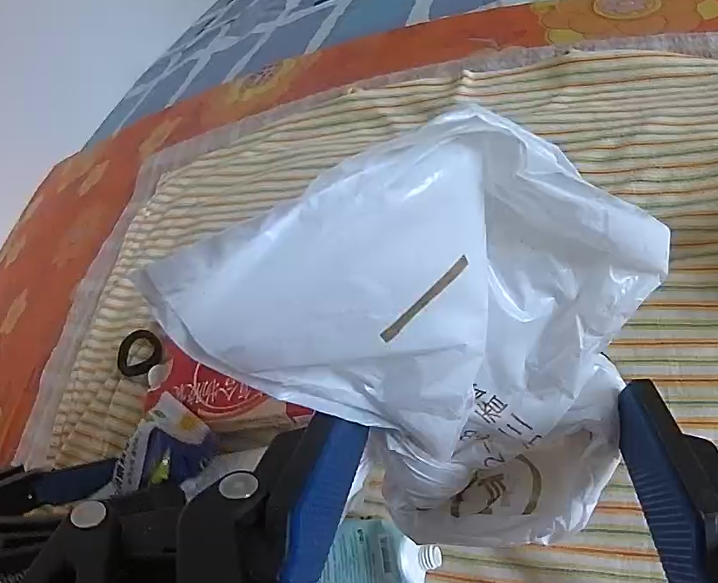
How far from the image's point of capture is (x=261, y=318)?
8.8cm

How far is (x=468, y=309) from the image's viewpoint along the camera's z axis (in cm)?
9.3

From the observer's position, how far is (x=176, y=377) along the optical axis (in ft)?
0.971

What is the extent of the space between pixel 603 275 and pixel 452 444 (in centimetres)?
4.6

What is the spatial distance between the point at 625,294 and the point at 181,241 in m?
0.372

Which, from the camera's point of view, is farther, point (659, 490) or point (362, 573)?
point (362, 573)

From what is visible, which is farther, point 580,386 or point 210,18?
point 210,18

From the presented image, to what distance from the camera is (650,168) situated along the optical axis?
0.249m

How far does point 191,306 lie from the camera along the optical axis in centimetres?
8.8

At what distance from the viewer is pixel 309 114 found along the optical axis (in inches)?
16.68

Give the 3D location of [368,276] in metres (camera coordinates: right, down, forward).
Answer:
(0.002, -0.002, 0.089)

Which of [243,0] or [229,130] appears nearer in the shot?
[229,130]

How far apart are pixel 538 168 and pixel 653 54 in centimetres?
28.3

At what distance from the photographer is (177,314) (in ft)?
0.290

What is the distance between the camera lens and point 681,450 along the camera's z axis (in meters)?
0.075

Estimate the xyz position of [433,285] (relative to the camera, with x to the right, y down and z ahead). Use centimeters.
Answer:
(1.3, -0.1, 9.0)

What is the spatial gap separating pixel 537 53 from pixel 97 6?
1.050 metres
